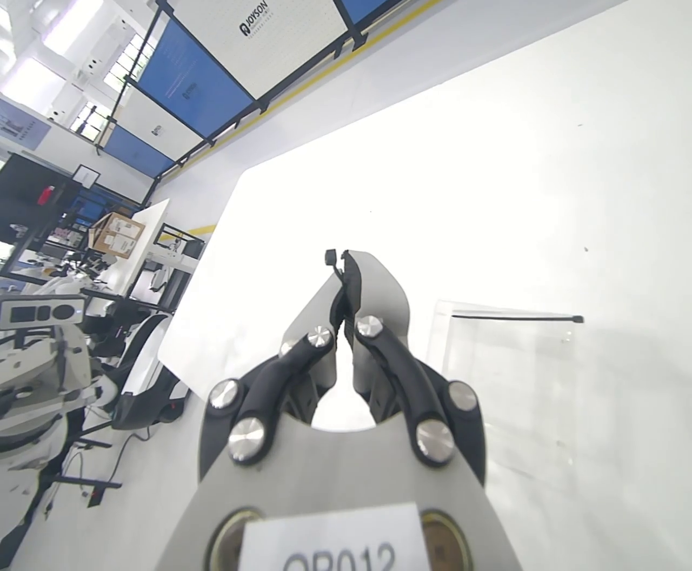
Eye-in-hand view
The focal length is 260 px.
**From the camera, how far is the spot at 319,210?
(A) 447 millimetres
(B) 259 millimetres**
A

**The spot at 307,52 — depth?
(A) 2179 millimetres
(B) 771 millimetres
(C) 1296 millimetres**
A

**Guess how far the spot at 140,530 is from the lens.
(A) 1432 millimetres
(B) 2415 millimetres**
A

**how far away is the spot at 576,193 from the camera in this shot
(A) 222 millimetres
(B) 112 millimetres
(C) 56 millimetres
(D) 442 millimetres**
A

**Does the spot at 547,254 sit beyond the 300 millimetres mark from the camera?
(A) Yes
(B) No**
B

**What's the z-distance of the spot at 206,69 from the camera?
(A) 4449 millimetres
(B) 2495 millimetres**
B

